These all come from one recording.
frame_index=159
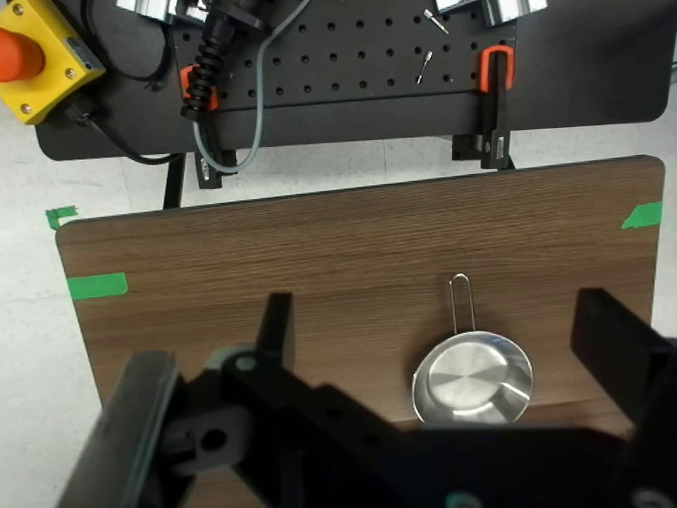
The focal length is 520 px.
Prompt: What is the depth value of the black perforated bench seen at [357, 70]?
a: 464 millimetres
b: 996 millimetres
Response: a

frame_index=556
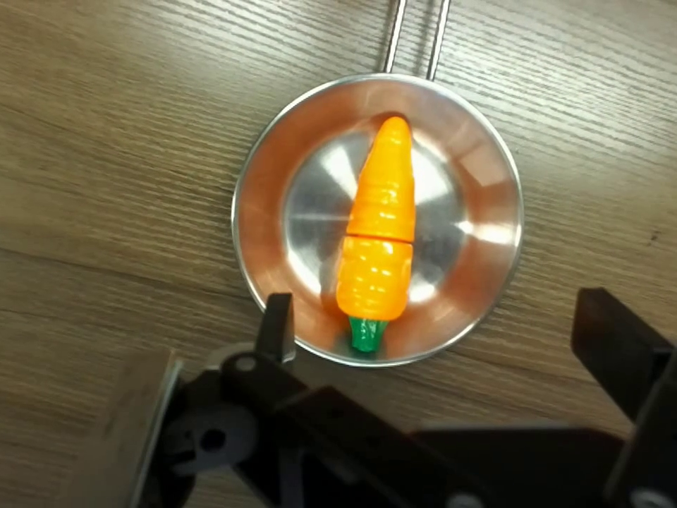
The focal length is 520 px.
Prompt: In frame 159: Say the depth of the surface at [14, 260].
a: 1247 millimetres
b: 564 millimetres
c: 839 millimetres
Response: a

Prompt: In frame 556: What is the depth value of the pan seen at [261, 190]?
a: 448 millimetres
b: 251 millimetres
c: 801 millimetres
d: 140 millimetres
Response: b

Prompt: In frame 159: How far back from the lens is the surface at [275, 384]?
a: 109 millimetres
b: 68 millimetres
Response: a

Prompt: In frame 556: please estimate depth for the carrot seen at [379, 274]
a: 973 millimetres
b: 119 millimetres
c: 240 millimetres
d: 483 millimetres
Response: c

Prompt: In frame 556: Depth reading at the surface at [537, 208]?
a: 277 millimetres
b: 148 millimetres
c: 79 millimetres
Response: a

